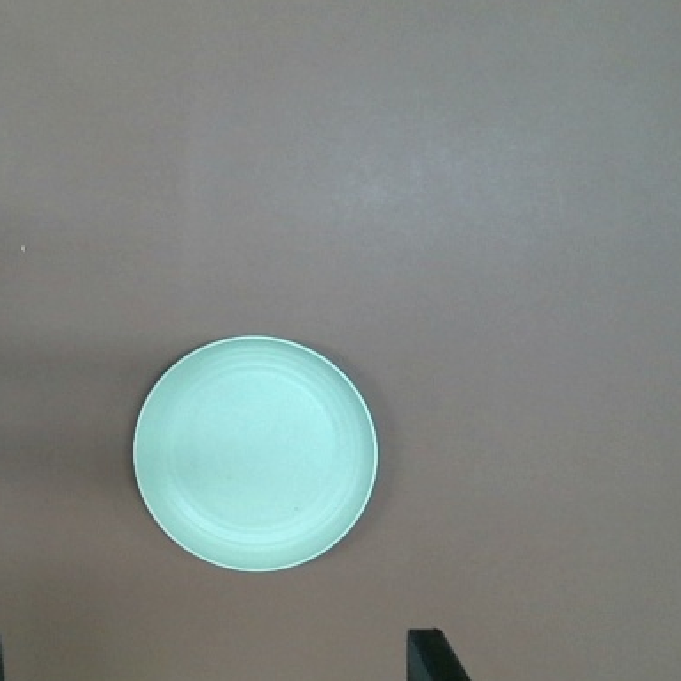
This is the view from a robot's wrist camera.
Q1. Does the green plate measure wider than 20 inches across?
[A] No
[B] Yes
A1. [A] No

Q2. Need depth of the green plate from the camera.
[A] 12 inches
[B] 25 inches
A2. [B] 25 inches

